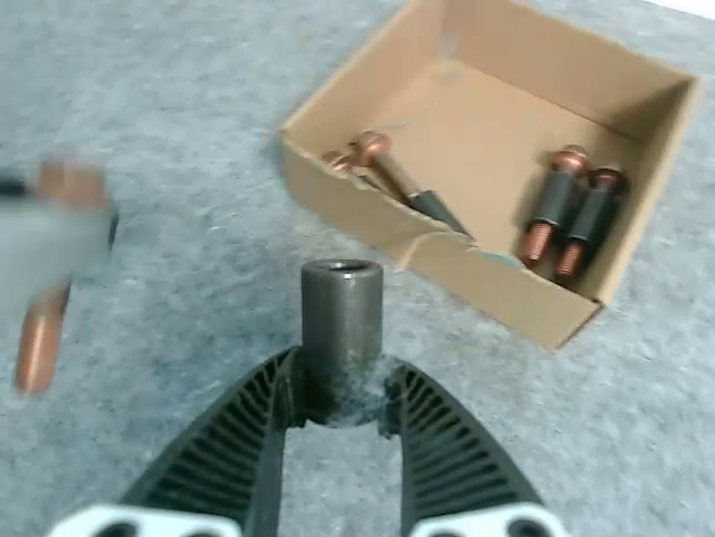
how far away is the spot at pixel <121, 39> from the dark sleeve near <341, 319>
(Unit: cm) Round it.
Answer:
around 31 centimeters
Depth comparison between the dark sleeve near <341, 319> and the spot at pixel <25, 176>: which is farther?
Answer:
the spot at pixel <25, 176>
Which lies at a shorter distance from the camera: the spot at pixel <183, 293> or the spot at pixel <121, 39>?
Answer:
the spot at pixel <183, 293>
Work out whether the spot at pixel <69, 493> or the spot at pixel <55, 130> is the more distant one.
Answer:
the spot at pixel <55, 130>
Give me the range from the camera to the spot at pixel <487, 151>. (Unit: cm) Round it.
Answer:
around 29 centimeters
